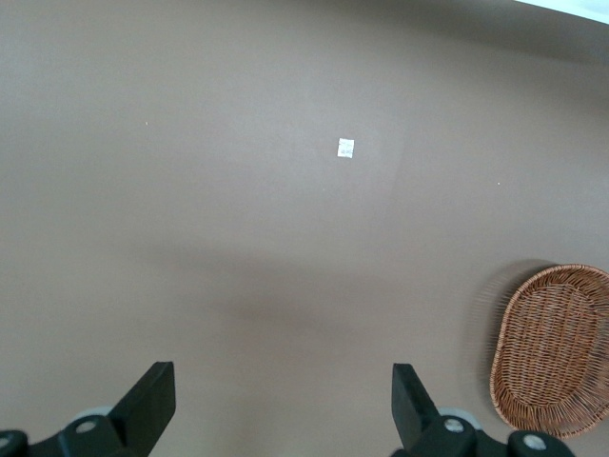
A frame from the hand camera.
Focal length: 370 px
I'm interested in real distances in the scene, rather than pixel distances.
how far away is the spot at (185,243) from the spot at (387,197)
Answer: 336 mm
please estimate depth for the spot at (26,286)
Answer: 599 mm
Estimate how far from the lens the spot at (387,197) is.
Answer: 598 mm
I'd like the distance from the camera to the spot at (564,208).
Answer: 609 mm
